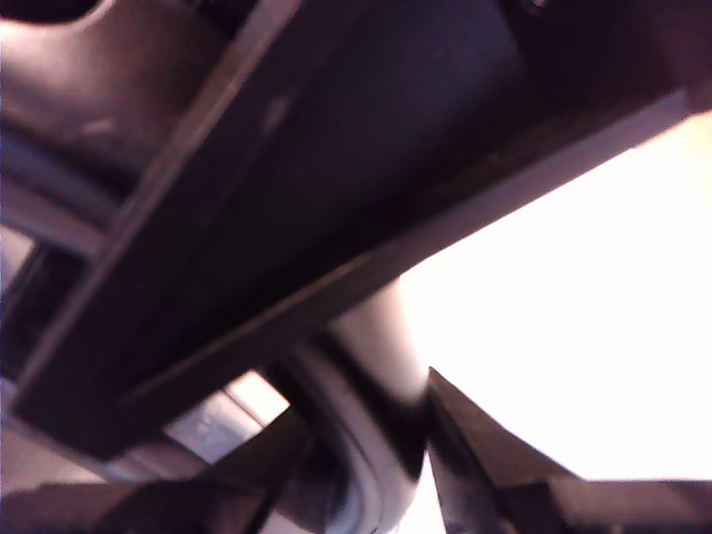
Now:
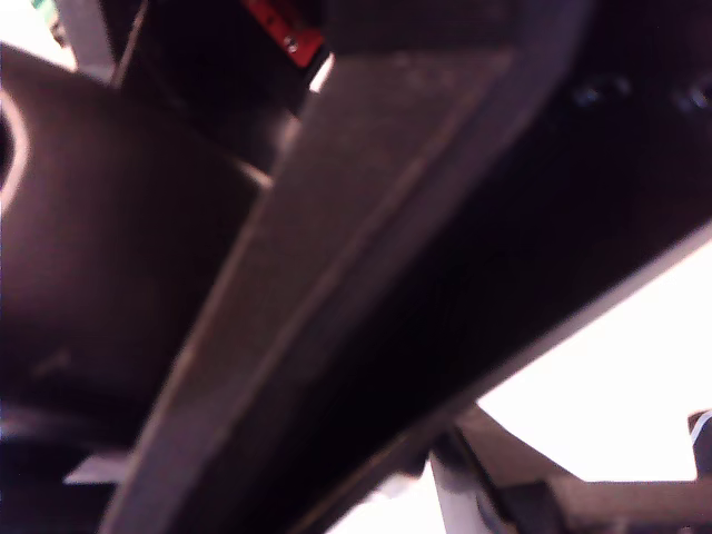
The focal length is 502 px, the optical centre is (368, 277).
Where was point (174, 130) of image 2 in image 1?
moved
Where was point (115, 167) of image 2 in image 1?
moved
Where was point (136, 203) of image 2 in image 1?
moved
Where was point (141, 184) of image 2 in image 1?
moved
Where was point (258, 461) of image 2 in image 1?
on the gripper
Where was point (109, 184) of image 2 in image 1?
moved
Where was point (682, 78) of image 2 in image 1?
out of view
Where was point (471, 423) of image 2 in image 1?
on the gripper
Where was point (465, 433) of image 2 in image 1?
on the gripper
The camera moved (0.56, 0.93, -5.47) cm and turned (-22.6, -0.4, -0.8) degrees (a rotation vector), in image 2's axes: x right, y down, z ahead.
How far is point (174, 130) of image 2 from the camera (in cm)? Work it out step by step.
In image 1: it moved, so can't triangulate
Estimated depth ≈ 6.7 cm
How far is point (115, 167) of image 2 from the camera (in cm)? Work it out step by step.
In image 1: it moved, so can't triangulate
Estimated depth ≈ 6.3 cm
